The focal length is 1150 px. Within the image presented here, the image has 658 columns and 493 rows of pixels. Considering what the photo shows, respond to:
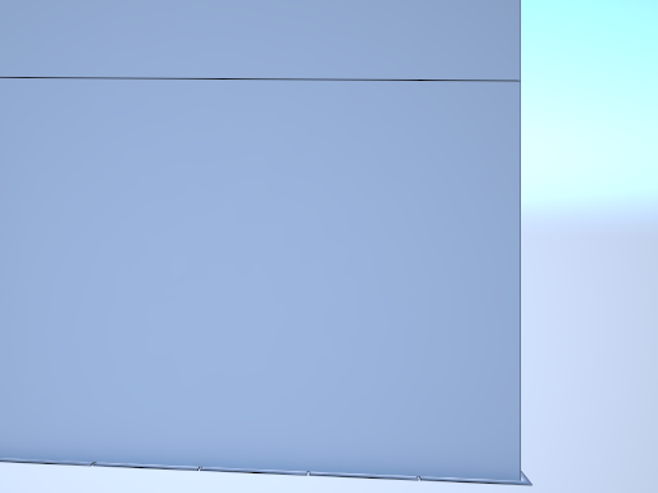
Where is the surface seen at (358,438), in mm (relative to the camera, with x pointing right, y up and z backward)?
(157, -1073, -6623)

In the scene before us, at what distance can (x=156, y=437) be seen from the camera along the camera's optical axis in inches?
261

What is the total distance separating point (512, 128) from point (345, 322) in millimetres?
1448

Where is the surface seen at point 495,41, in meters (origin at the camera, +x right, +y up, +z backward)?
(0.95, 1.17, -6.60)

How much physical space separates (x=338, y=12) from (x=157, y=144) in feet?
4.26

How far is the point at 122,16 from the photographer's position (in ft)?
21.7

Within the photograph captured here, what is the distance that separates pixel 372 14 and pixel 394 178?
3.11 feet

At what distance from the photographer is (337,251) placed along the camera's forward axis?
21.7 ft

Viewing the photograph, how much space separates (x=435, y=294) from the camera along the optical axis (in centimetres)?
662

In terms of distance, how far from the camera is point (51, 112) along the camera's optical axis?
6611 millimetres

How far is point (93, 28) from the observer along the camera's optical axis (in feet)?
21.7

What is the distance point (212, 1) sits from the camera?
6.60 m

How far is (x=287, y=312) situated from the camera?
6.62m

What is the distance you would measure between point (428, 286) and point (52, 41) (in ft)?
8.55

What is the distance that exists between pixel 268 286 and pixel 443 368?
107cm

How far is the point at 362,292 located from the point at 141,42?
1932mm

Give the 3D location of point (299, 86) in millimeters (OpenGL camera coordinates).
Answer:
(-165, 920, -6606)

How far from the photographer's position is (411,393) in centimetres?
662
